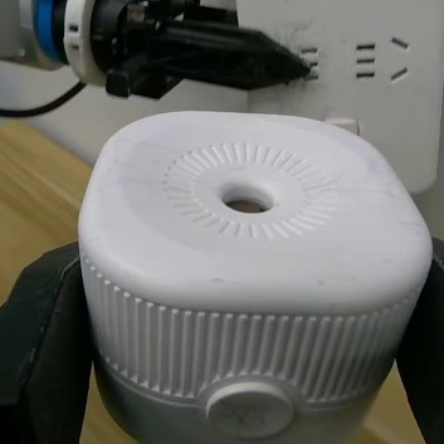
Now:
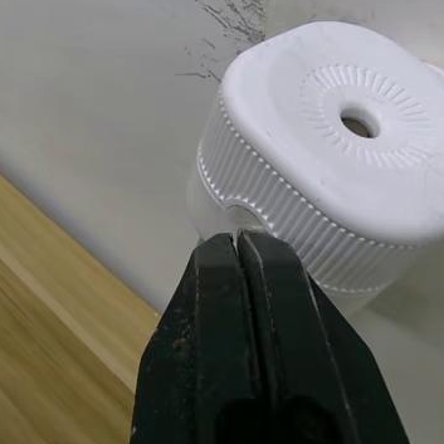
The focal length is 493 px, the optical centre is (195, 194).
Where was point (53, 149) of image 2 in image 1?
hidden
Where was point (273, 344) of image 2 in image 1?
on the gripper
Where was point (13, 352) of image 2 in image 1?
hidden
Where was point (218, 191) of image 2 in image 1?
moved
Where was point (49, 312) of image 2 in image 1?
hidden
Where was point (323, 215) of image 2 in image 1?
moved
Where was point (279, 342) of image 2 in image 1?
on the gripper
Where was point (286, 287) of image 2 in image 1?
on the gripper
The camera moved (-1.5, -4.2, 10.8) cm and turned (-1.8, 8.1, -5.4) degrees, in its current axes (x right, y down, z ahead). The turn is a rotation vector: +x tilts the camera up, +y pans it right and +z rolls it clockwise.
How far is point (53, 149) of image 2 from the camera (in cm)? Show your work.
In image 1: hidden, so can't triangulate
Estimated depth ≈ 36.7 cm
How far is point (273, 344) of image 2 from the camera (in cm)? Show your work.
In image 1: it moves with the camera, so can't triangulate
Estimated depth ≈ 6.4 cm
